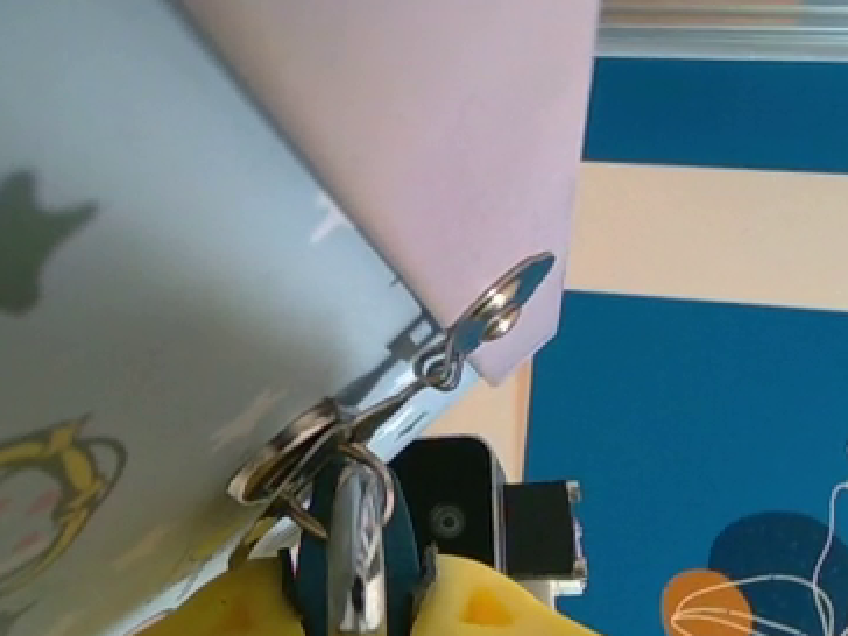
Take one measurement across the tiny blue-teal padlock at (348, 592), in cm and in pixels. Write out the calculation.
True size ≈ 1.1 cm
Edge pixels: (294, 582), (413, 605)
Size in pixels = √((413 − 294)² + (605 − 582)²) = 121 px
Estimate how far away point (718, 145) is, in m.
0.738
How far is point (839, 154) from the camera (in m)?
0.716
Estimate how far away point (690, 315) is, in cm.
70.1
